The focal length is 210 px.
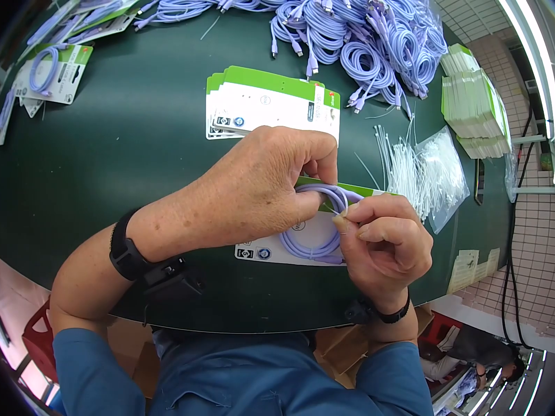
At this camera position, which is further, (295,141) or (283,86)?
(283,86)

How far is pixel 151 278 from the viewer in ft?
0.53

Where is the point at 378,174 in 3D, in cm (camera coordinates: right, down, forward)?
(17.3, -5.8, 33.5)

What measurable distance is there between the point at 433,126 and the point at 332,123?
0.32 meters

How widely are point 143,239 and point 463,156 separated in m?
0.74

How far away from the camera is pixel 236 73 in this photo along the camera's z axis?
0.25 metres

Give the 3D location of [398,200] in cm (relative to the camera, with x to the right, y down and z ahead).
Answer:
(9.9, -0.6, 15.4)

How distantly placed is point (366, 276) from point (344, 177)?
0.18m

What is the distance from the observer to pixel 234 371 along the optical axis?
0.22 meters

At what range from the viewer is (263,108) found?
267mm

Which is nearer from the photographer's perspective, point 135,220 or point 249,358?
point 135,220

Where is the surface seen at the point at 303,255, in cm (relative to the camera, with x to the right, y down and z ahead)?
(2.7, 5.0, 21.9)

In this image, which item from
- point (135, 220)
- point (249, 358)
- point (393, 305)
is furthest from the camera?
point (249, 358)

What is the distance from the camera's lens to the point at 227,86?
0.834 ft

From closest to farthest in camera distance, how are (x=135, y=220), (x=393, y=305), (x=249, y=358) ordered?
1. (x=135, y=220)
2. (x=393, y=305)
3. (x=249, y=358)

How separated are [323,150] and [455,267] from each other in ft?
1.93

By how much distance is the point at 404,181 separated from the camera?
1.124 feet

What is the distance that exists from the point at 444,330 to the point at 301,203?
215.9 centimetres

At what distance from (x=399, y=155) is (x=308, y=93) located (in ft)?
0.68

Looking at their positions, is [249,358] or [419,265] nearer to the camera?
[419,265]

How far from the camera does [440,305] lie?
112.7 centimetres

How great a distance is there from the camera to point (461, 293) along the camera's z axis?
98.4cm

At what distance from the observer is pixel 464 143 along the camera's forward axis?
42.5 cm
